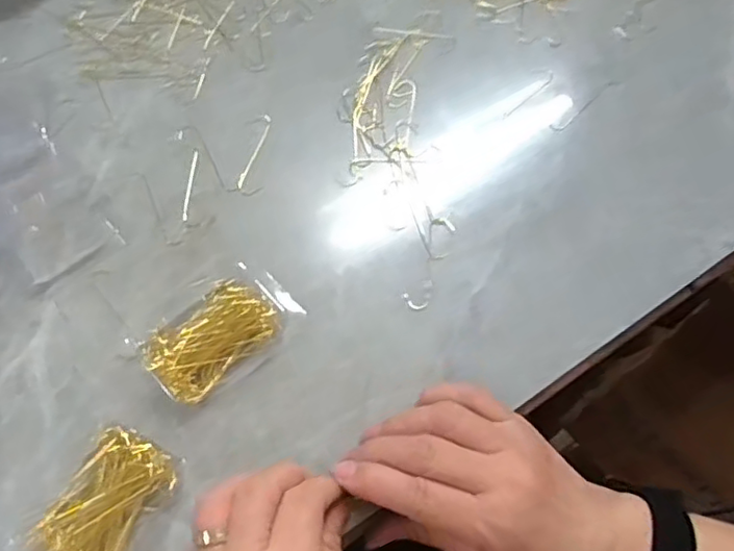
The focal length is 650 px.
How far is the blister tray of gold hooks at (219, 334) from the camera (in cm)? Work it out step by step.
Opposite edges: (158, 383), (268, 289)
Actual span ~ 8.2 cm
Span in pixels = sqrt((268 - 158)**2 + (383 - 289)**2) = 145 px
Depth = focal length * actual span / span in pixels = 650 * 8.2 / 145 = 36.8 cm
